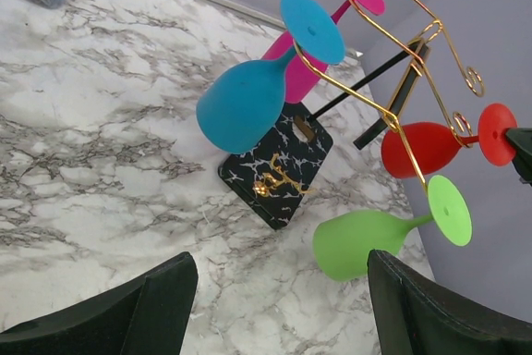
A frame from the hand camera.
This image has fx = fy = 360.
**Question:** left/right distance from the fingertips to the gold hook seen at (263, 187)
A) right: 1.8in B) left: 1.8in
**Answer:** B)

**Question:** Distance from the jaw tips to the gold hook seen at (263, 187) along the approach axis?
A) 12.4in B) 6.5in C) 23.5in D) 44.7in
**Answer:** A)

